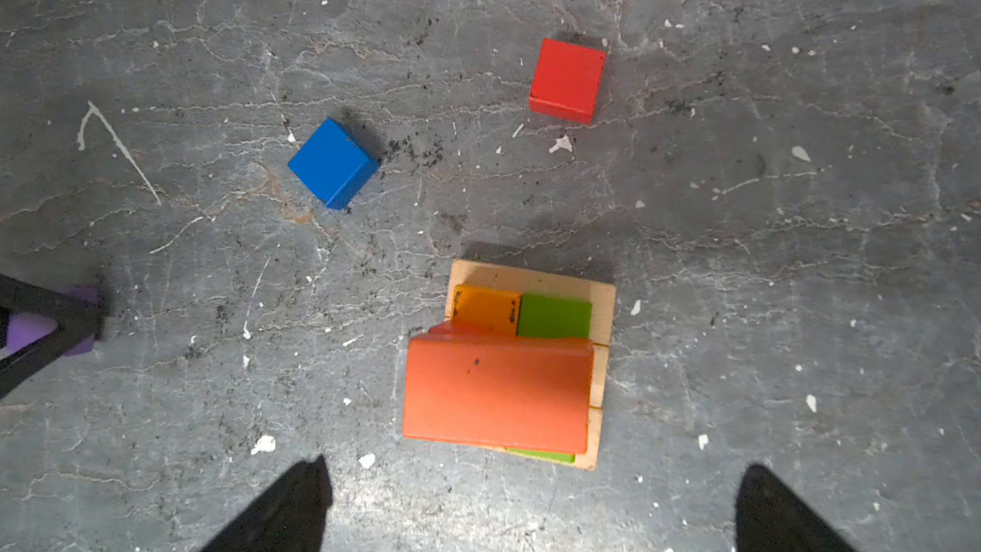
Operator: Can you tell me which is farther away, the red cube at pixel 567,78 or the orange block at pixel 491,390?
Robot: red cube
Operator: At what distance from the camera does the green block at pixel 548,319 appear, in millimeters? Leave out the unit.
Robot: 197
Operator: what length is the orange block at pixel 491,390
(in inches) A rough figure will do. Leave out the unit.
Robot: 2
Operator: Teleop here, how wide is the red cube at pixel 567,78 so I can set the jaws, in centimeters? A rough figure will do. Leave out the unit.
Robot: 3
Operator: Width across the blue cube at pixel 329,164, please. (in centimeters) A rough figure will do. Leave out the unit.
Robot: 3
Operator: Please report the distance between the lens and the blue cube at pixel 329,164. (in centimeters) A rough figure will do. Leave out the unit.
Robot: 23
